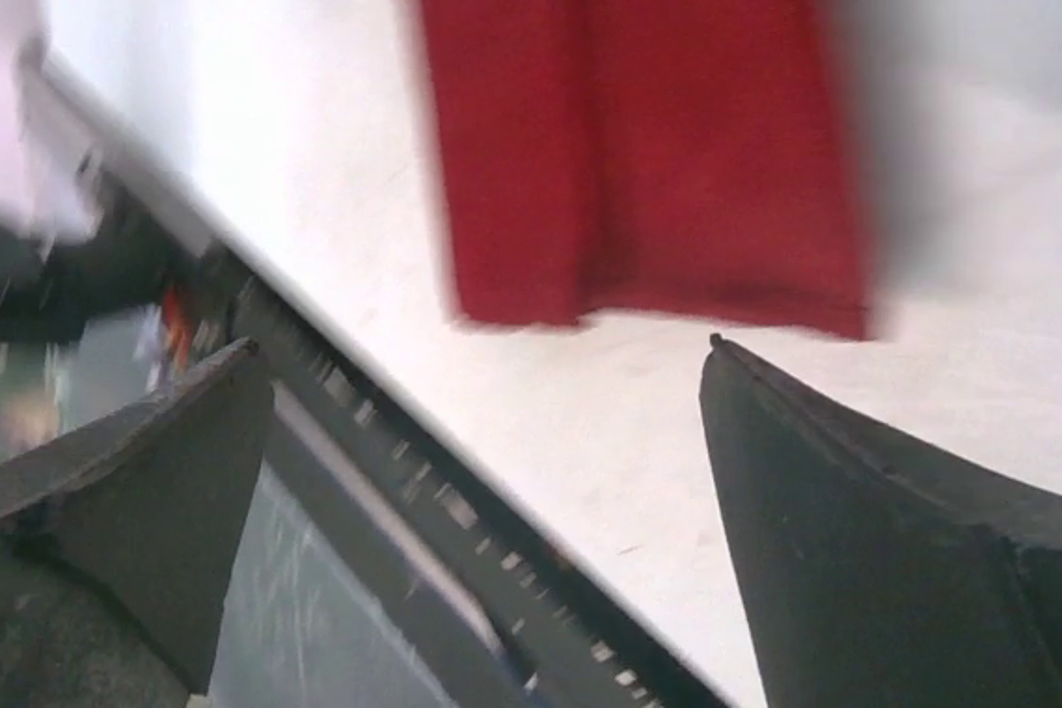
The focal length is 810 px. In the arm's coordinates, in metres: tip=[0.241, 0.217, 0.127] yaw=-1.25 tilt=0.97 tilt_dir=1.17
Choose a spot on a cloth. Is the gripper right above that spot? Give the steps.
Cloth: pixel (641, 140)
Spot straight below the gripper: (762, 246)
Offset right in the image ~ -0.045 m
Offset up in the image ~ 0.022 m
Image right, in the arm's axes = (cos(yaw), sin(yaw)) = (cos(-1.25), sin(-1.25)) = (0.315, -0.949)
Image up, in the arm's axes = (-sin(yaw), cos(yaw)) = (0.949, 0.315)
Move = offset right * image right + offset up * image up = -0.045 * (0.315, -0.949) + 0.022 * (0.949, 0.315) = (0.007, 0.050) m
Target = tip + move = (0.241, 0.217) + (0.007, 0.050) = (0.248, 0.267) m
Length of the move = sqrt(0.007**2 + 0.050**2) = 0.050 m
Lined up (within 0.02 m)? 0.050 >= 0.02, so no
